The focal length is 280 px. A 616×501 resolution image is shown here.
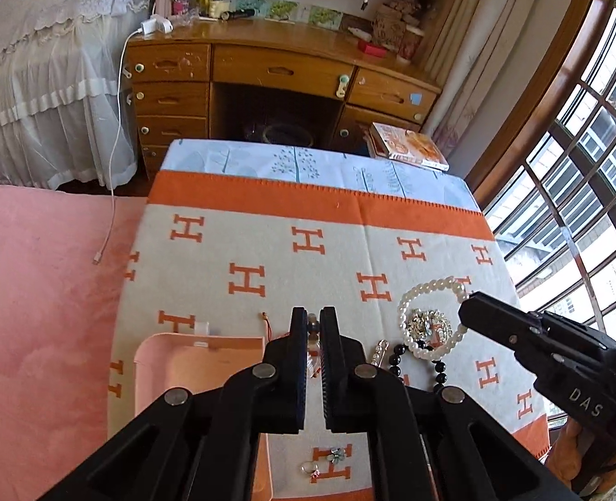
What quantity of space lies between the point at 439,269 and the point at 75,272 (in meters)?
0.672

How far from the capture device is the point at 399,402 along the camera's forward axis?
64mm

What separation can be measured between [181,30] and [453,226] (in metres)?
1.100

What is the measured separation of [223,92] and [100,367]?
1.021 metres

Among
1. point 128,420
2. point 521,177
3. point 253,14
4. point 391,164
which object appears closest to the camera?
point 128,420

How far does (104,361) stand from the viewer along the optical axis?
348mm

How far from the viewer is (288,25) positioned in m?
0.941

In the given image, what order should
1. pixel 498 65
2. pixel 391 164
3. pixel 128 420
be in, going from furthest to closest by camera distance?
1. pixel 498 65
2. pixel 391 164
3. pixel 128 420

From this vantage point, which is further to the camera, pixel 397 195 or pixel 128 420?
pixel 397 195

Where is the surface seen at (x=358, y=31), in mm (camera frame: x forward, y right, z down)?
(1015, 238, -1028)

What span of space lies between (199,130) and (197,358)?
997mm

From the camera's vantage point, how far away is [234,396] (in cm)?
6.7

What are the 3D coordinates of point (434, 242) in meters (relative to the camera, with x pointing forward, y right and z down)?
(0.462, 0.224, -0.013)

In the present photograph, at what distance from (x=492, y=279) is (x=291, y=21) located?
135.5 centimetres

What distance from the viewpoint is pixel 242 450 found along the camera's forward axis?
0.049 m

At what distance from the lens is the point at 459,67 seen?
2.446 ft

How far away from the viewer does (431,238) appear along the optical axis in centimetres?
46.7

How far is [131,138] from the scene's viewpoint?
3.341 ft

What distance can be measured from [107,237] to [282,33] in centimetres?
93.8

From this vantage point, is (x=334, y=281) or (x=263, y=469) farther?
(x=334, y=281)

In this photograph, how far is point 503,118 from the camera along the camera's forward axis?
0.723 metres

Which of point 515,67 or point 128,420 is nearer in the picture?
point 128,420

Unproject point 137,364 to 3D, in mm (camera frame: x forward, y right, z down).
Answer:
(224, -168, 113)
